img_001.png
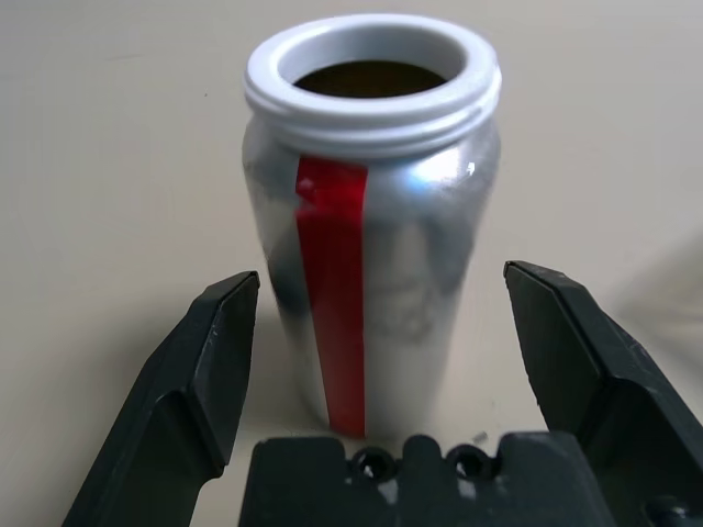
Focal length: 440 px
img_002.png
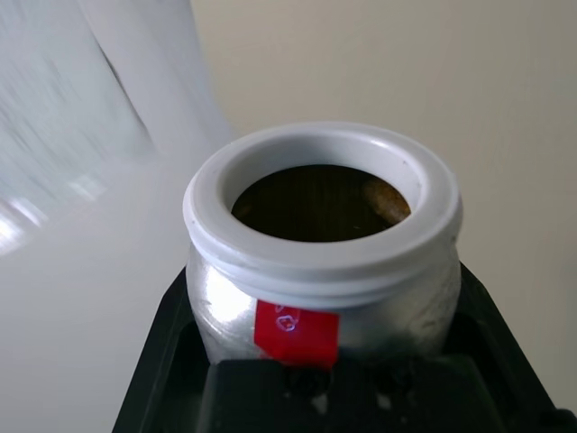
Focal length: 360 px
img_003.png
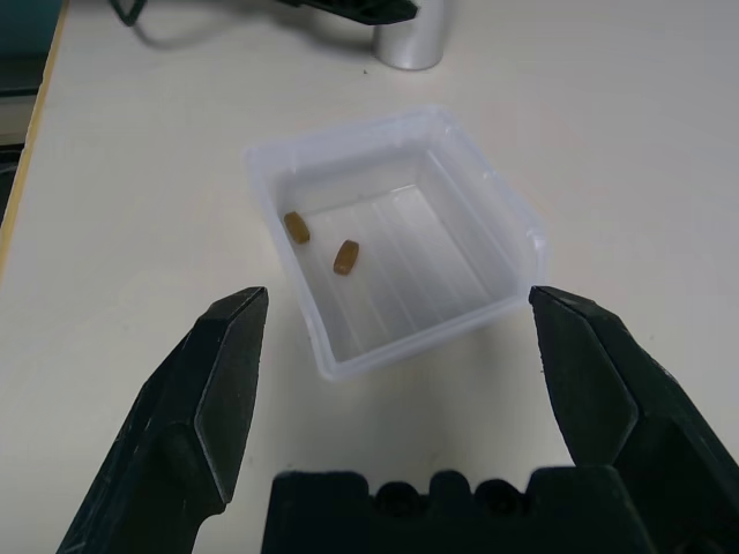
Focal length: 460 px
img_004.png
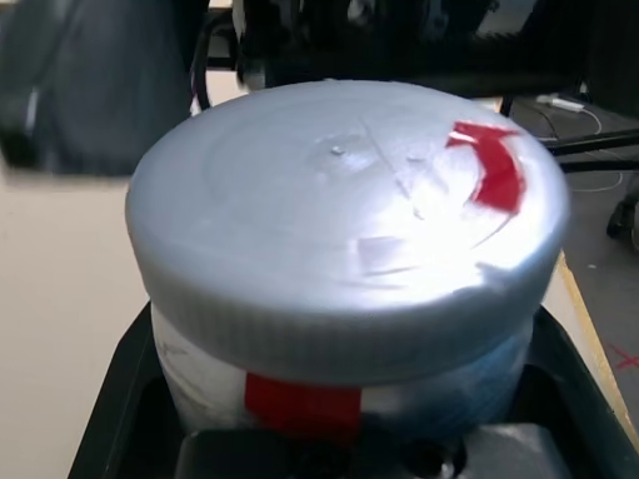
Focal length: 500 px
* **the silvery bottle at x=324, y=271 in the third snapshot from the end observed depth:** 2.2 inches
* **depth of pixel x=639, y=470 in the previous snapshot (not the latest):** 3.1 inches
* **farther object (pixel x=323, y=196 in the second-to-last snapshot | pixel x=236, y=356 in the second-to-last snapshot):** pixel x=323, y=196 in the second-to-last snapshot
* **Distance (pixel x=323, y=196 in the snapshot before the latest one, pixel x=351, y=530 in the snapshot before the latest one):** 7.2 inches
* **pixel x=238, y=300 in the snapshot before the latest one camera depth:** 4.3 inches
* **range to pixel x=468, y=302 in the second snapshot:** 3.0 inches
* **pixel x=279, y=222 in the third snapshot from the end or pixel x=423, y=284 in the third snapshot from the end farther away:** pixel x=279, y=222 in the third snapshot from the end
